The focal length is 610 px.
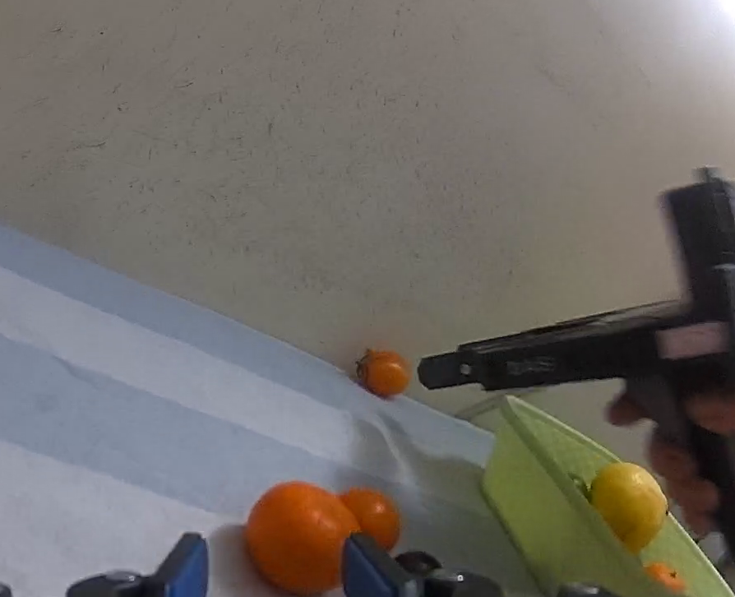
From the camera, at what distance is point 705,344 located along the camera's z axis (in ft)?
0.661

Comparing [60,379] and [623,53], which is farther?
[623,53]

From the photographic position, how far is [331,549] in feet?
0.579

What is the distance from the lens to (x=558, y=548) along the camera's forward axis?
29.1cm

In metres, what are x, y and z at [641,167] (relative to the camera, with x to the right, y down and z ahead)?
(0.209, -0.106, 0.427)

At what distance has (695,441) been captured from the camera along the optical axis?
0.734ft

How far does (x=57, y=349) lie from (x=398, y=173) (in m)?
0.227

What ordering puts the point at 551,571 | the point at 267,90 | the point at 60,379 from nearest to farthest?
the point at 60,379 → the point at 551,571 → the point at 267,90

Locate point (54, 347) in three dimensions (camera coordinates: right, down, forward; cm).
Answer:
(-12.6, 1.7, 22.4)

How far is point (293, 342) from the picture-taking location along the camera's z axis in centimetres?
40.2

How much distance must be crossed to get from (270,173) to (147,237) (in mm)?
79

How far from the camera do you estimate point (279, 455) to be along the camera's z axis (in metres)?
0.258

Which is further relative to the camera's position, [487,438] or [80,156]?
[487,438]

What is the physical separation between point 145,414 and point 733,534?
0.255m

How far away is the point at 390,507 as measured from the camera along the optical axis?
22.4 cm

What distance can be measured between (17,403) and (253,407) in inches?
4.81

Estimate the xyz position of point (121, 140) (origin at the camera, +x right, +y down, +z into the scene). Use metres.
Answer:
(-0.129, -0.090, 0.304)

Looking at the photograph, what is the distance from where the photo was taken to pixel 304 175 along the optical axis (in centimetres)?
35.2

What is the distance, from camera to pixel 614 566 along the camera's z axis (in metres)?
0.256

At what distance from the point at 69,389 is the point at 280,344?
0.184 m

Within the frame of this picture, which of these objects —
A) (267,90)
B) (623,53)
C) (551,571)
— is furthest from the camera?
(623,53)

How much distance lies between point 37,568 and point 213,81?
25.8cm

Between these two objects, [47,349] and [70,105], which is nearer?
[47,349]
